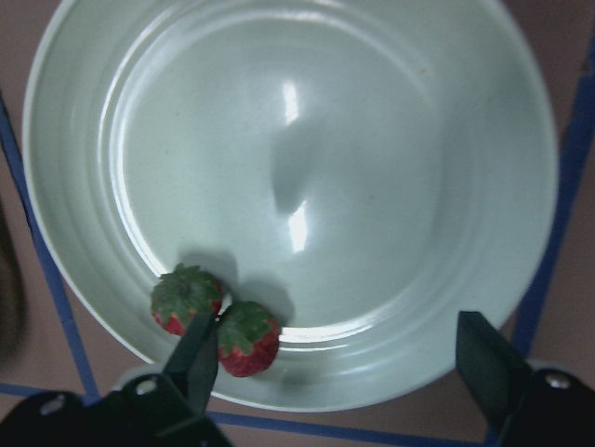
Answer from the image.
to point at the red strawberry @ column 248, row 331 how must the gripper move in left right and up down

Translate 3.7 centimeters to the left and 1.7 centimeters down.

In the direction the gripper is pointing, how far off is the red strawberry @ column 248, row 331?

Close to 3.1 centimeters.

